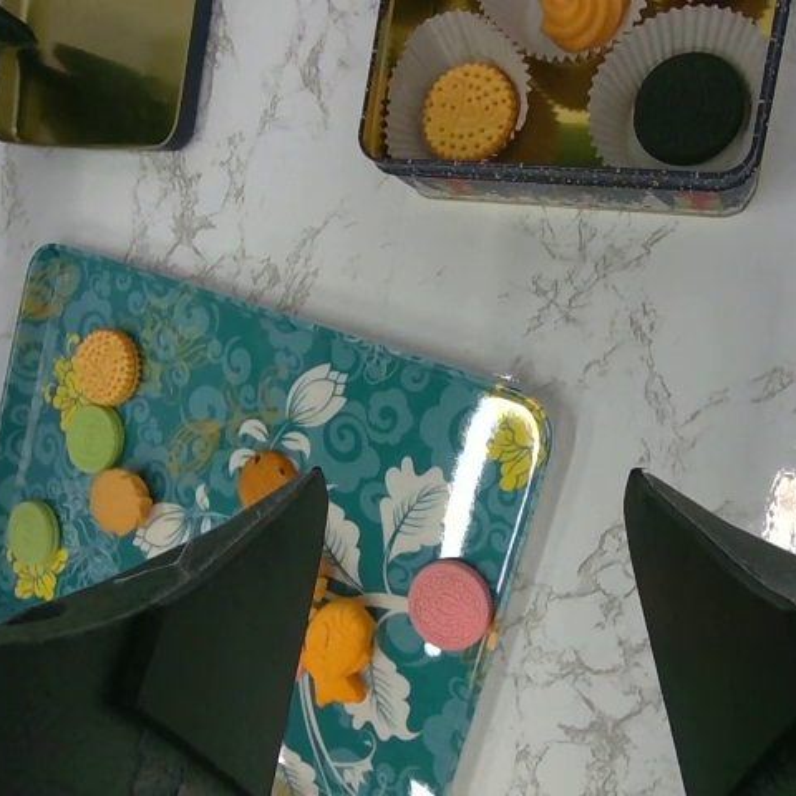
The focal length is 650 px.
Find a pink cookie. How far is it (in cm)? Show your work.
Position in the image: (448, 597)
Edge pixels: (419, 574), (481, 636)
Apparent size = sqrt((481 - 419)^2 + (636 - 574)^2) = 88 px
Physical size ≈ 4.3 cm
Depth = focal length * physical size / apparent size = 650 * 4.3 / 88 = 31.8 cm
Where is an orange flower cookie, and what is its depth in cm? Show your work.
Position in the image: (581, 25)
Edge pixels: (541, 26), (619, 26)
Apparent size = 619 - 541 = 78 px
Physical size ≈ 3.6 cm
Depth = focal length * physical size / apparent size = 650 * 3.6 / 78 = 30.0 cm
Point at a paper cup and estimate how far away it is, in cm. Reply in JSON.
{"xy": [695, 29], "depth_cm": 26.7}
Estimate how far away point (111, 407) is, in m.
0.411
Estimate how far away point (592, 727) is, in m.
0.307
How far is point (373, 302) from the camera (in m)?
0.350
